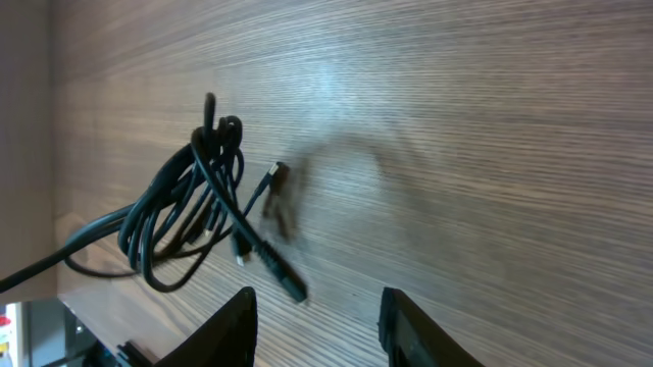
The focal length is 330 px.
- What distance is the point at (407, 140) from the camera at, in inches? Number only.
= 9.9
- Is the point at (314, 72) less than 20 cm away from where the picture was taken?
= No.
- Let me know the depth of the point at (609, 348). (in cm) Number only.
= 18.7
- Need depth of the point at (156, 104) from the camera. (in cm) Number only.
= 47.2
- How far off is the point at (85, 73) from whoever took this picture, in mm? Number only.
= 628
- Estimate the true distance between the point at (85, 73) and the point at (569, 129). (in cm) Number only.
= 76.4
